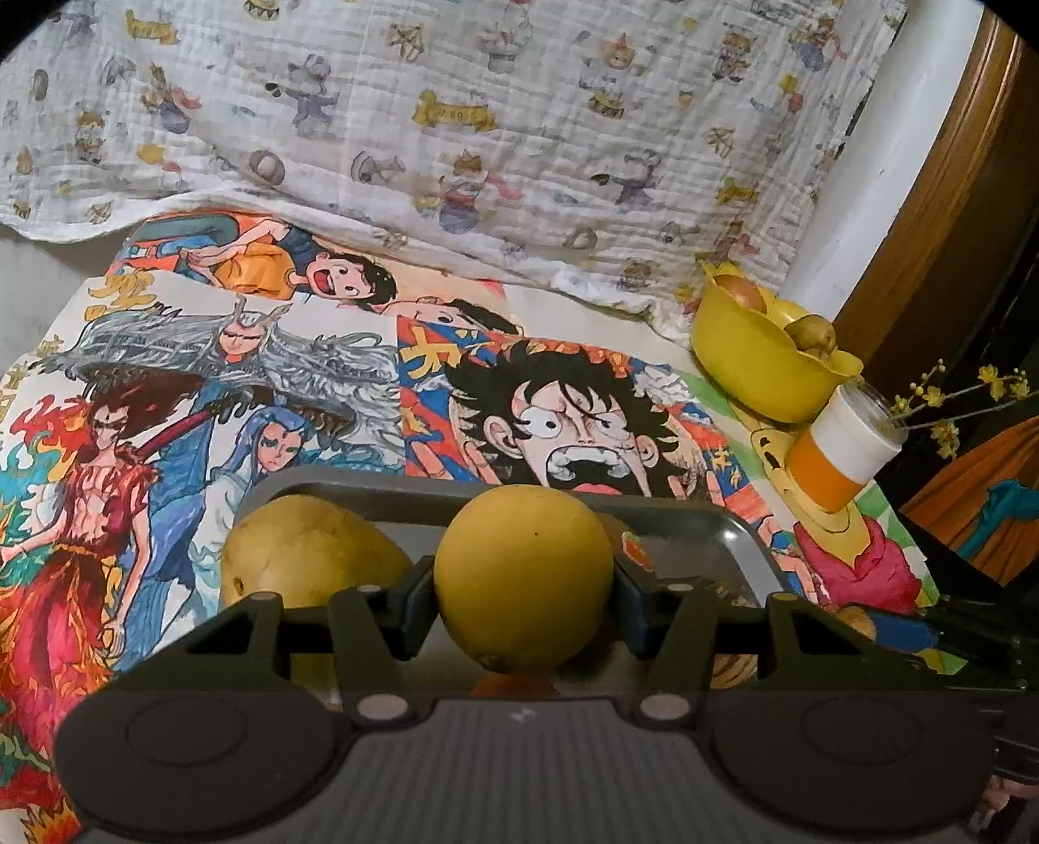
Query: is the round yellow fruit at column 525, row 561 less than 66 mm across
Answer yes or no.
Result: yes
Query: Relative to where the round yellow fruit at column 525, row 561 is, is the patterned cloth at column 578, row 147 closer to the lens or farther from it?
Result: farther
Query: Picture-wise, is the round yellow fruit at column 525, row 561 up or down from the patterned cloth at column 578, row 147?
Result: down
